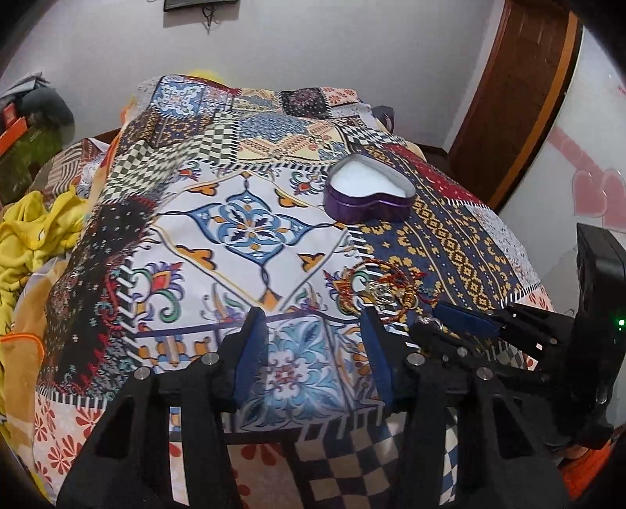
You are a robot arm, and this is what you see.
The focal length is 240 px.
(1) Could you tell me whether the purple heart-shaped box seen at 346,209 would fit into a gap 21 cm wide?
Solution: yes
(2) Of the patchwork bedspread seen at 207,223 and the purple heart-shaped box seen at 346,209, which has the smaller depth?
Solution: patchwork bedspread
